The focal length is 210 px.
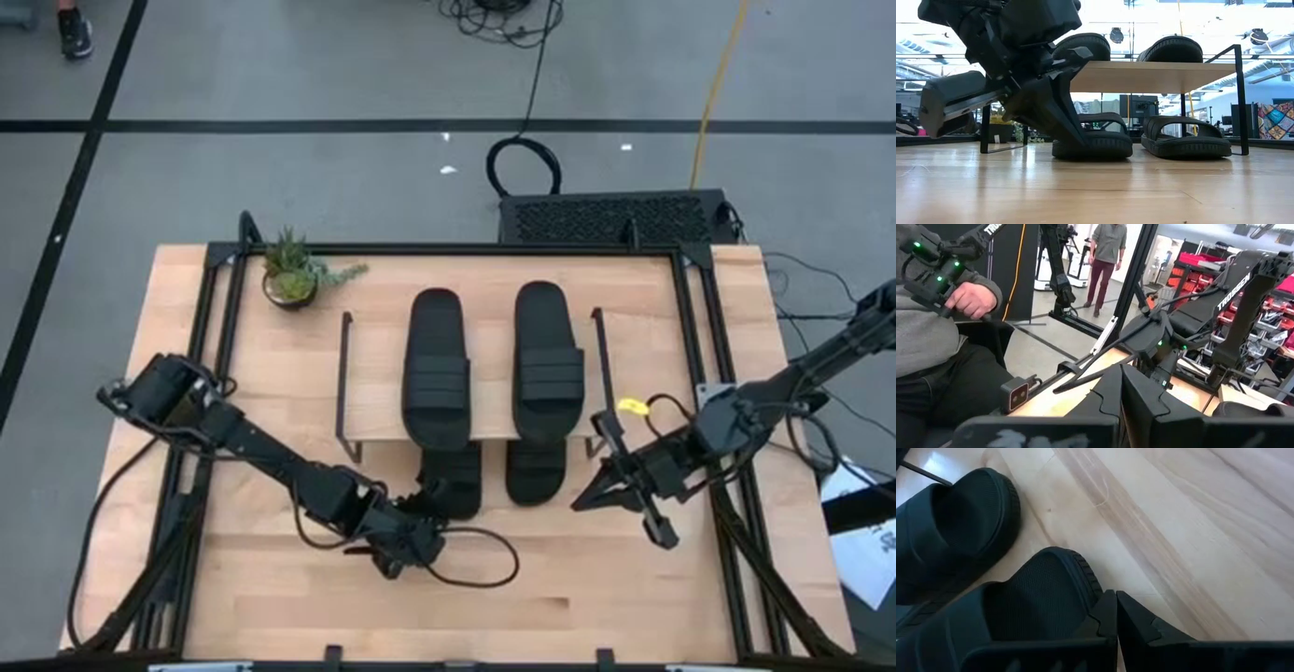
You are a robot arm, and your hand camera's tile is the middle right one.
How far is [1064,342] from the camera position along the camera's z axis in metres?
2.313

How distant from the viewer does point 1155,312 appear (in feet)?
1.051

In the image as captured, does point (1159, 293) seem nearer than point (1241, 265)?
No

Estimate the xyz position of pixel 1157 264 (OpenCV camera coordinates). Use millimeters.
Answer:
(1385, -1585, 4579)

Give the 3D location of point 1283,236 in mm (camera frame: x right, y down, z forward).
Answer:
(3189, -1675, 3441)

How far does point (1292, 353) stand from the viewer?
5.361 feet

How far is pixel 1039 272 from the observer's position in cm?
344.3

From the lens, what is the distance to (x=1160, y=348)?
0.321m

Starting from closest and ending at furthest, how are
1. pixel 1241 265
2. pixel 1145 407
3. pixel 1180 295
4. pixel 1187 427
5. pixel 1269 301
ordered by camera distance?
pixel 1187 427 → pixel 1145 407 → pixel 1241 265 → pixel 1269 301 → pixel 1180 295

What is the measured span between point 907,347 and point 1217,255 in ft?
12.196

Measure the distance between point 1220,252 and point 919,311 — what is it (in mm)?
3675

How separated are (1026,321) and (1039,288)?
1.179 meters

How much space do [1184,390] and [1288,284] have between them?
1673mm

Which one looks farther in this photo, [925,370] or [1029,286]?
[1029,286]

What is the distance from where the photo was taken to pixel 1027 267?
2.244m

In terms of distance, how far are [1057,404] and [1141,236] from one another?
489mm

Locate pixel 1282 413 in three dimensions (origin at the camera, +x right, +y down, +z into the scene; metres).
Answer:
(0.203, 0.084, 0.221)

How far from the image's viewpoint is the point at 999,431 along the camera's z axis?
0.113 feet

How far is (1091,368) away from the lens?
0.565 meters

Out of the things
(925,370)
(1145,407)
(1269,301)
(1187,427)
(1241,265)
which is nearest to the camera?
(1187,427)

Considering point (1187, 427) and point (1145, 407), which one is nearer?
point (1187, 427)

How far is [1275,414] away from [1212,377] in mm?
407

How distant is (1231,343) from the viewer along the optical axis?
0.551 metres
